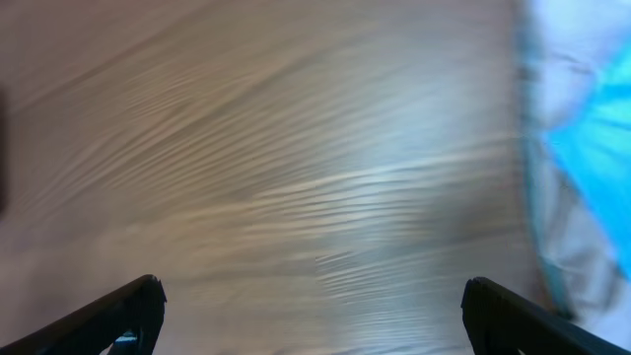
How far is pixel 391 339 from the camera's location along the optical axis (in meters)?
0.288

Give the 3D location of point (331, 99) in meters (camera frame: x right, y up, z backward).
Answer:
(0.018, 0.072, -0.299)

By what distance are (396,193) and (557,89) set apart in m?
0.135

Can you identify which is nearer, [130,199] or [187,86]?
[187,86]

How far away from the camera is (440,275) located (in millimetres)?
271

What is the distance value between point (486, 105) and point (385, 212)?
0.120 metres

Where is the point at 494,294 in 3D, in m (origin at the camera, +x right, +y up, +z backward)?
(0.046, -0.030, -0.080)

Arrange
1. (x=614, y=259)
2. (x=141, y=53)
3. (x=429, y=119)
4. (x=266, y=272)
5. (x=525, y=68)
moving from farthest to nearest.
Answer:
(x=141, y=53) → (x=266, y=272) → (x=429, y=119) → (x=525, y=68) → (x=614, y=259)

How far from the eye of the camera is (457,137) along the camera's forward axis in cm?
26.1

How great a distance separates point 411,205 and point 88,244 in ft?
1.391

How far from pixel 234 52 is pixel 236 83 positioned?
3.2 centimetres

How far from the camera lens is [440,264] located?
0.887 ft

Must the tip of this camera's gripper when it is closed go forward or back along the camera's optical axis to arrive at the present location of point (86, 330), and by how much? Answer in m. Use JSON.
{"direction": "back", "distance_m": 0.031}

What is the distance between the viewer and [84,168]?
0.426m

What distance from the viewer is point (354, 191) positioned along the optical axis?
295 mm

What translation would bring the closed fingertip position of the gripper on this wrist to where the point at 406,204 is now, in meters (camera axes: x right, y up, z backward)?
(0.082, 0.010, -0.183)

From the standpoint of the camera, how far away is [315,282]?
0.313m

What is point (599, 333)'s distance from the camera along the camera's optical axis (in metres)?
0.198

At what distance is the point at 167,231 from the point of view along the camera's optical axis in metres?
0.378

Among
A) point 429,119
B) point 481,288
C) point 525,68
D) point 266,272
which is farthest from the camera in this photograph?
point 266,272

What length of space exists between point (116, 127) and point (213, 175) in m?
0.159

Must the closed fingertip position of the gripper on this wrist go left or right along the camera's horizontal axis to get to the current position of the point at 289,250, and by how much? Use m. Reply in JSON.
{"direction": "left", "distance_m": 0.023}

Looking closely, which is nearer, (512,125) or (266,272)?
(512,125)

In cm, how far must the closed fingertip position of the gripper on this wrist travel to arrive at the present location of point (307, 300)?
23.9

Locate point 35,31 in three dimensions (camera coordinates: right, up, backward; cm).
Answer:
(-39.4, 20.6, -45.0)

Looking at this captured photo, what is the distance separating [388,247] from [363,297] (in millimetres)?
55

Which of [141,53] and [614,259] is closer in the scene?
[614,259]
